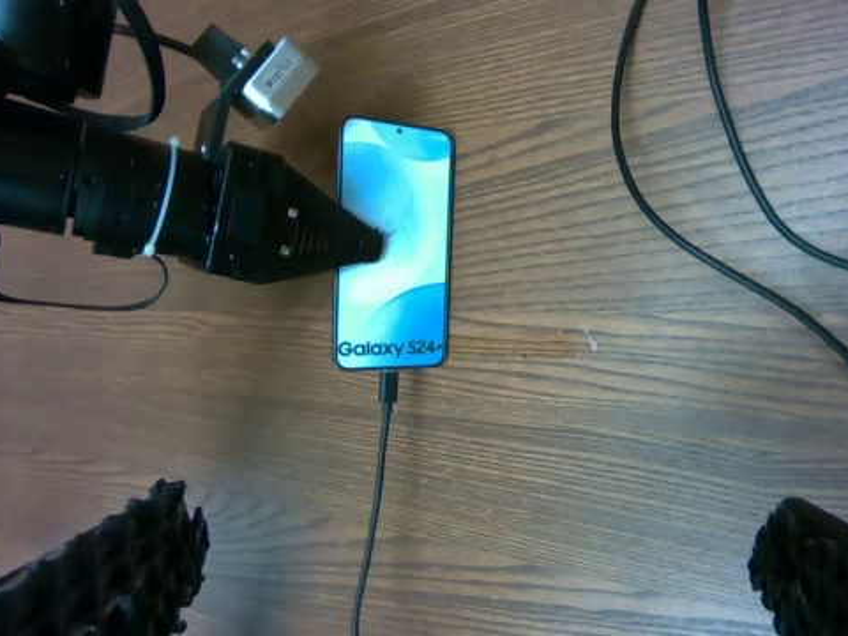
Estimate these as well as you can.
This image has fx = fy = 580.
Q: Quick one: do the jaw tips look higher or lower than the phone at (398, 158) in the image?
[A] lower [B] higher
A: [A]
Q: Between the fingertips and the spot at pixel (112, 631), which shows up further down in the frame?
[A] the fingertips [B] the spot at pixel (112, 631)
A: [B]
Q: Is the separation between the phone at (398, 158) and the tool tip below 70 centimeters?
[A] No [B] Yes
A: [B]
